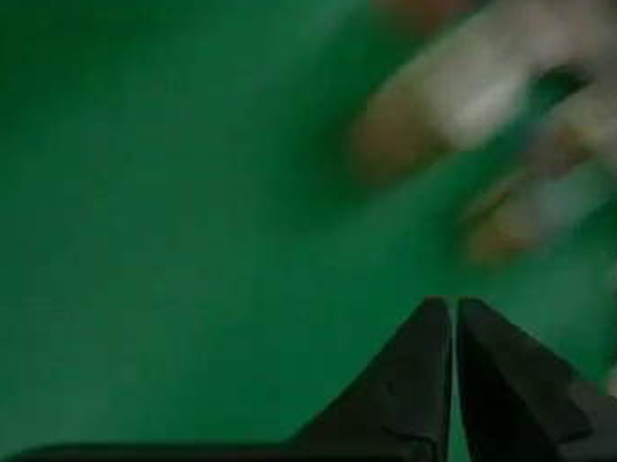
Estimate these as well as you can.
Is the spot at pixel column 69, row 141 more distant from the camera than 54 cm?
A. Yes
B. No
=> B. No
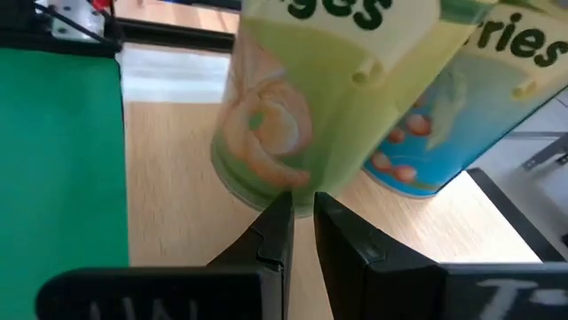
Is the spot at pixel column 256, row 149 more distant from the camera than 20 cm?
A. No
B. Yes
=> A. No
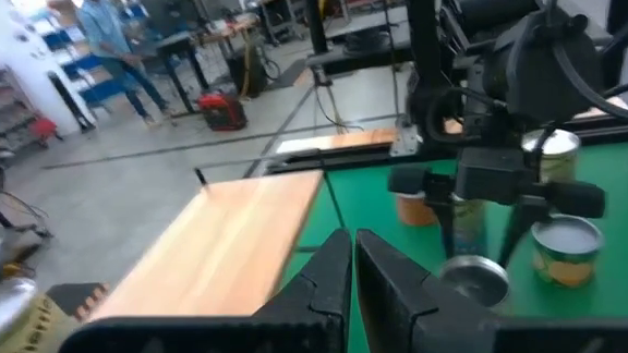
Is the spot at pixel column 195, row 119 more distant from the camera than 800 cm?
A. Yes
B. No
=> B. No
